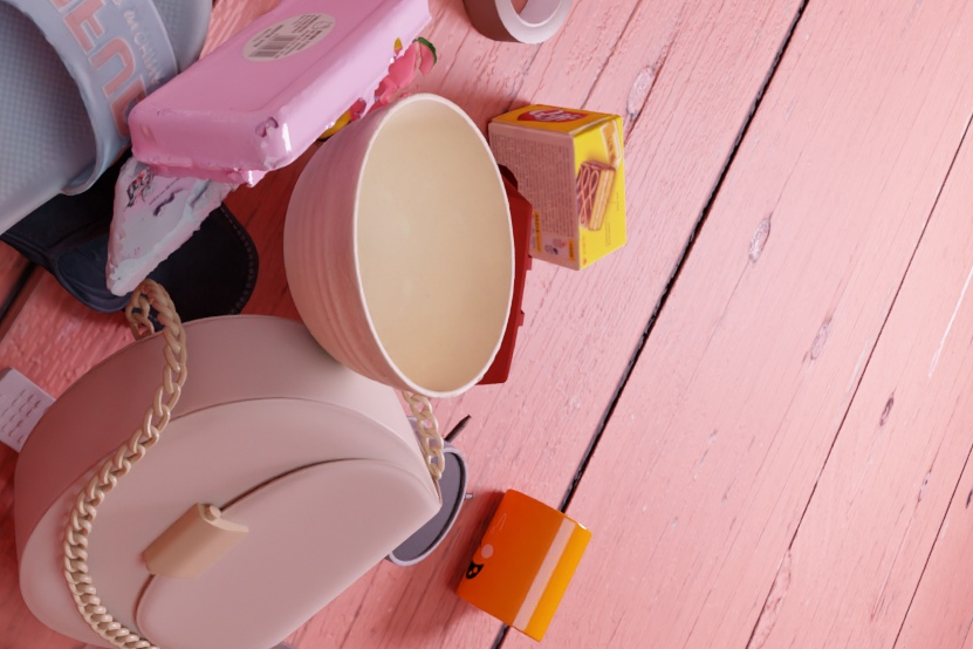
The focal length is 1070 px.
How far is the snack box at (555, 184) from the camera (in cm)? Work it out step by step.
Edges: (559, 107), (559, 266)
Real span ≈ 11.9 cm
Apparent span = 266 - 107 = 159 px
Distance from the camera = focal length · real span / apparent span = 1070 · 11.9 / 159 = 80.1 cm
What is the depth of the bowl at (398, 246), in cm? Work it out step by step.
Edges: (413, 94), (415, 394)
Real span ≈ 15.4 cm
Apparent span = √((415 - 413)² + (394 - 94)²) = 300 px
Distance from the camera = focal length · real span / apparent span = 1070 · 15.4 / 300 = 54.9 cm
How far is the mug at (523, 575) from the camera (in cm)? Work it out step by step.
Edges: (552, 507), (496, 618)
Real span ≈ 10.3 cm
Apparent span = √((552 - 496)² + (618 - 507)²) = 124 px
Distance from the camera = focal length · real span / apparent span = 1070 · 10.3 / 124 = 88.9 cm
